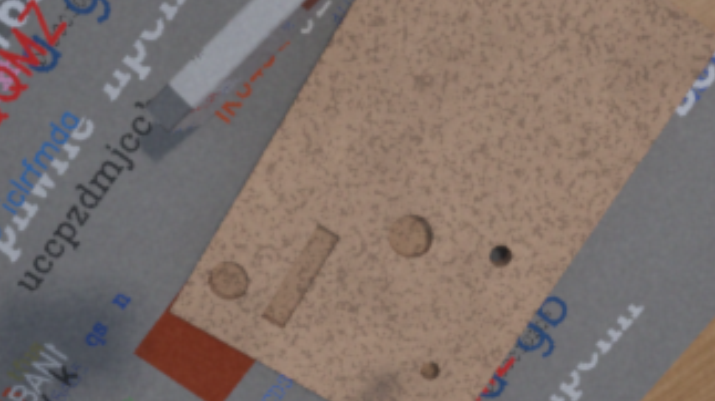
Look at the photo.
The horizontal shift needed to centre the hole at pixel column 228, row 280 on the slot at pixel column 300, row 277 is 26 millimeters.
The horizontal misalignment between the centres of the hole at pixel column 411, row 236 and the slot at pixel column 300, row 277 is 43 millimeters.
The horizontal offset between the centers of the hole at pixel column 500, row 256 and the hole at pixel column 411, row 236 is 34 millimeters.
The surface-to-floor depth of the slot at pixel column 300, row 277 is 6 millimeters.
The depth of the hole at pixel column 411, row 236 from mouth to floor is 7 millimeters.
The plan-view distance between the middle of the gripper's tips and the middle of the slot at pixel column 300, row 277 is 43 millimeters.
